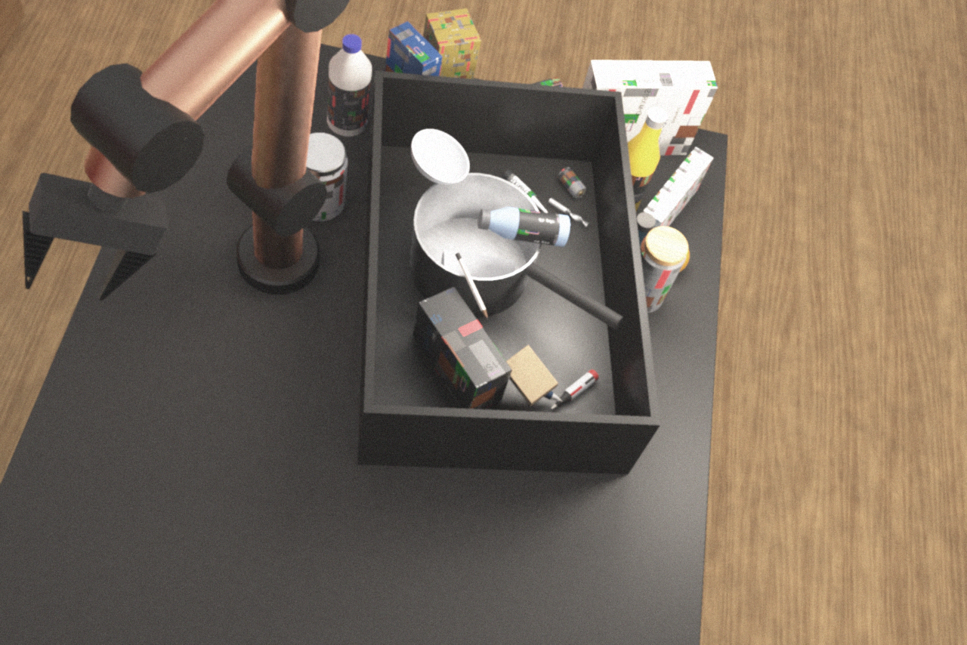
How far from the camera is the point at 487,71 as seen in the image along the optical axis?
317.9 cm

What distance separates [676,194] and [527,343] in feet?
1.164

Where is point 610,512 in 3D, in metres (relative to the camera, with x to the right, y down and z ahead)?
(0.185, 0.276, 1.611)

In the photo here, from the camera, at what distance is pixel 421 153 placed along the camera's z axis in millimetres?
1727

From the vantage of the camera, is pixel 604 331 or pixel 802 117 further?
pixel 802 117

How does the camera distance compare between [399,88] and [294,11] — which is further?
[399,88]

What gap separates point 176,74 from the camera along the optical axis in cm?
119.2

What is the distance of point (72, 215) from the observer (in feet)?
4.080

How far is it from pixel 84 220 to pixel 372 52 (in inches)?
79.14

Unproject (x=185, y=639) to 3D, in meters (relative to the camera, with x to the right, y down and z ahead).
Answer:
(-0.385, 0.409, 1.433)

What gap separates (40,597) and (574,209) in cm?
101.4

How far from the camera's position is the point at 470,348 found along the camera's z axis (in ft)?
5.253

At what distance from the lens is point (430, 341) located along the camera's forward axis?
1.654m

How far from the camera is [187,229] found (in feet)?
5.752

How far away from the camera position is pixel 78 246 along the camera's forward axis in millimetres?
2687

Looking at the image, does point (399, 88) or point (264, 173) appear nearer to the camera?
point (264, 173)

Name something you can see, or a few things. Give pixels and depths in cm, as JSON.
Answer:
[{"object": "box", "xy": [530, 375], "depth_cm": 161.8}, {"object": "bottle", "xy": [349, 88], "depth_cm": 179.6}]

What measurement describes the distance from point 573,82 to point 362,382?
1855 millimetres
